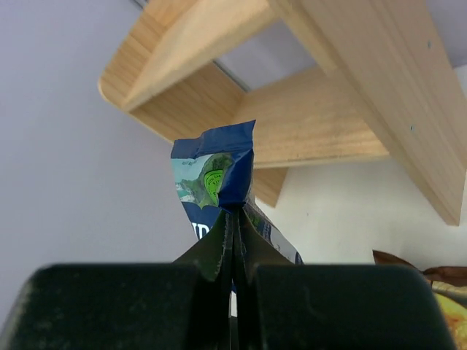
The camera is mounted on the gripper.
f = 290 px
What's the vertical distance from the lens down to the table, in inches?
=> ~19.5 inches
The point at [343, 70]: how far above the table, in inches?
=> ~13.6 inches
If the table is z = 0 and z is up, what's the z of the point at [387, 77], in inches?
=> ~11.0 inches
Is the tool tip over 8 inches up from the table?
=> yes
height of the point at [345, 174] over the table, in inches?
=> ~0.0 inches
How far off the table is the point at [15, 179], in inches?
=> ~19.8 inches
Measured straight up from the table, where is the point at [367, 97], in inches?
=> ~11.9 inches
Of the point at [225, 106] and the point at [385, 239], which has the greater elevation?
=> the point at [225, 106]
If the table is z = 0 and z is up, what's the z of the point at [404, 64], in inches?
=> ~10.1 inches
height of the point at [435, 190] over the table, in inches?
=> ~4.3 inches
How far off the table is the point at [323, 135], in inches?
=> ~8.5 inches
